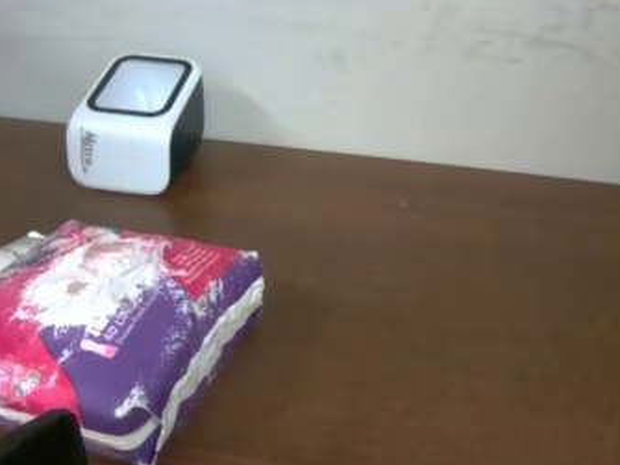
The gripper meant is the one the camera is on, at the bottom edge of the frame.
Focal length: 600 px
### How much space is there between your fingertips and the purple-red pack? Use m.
It's 0.220 m.

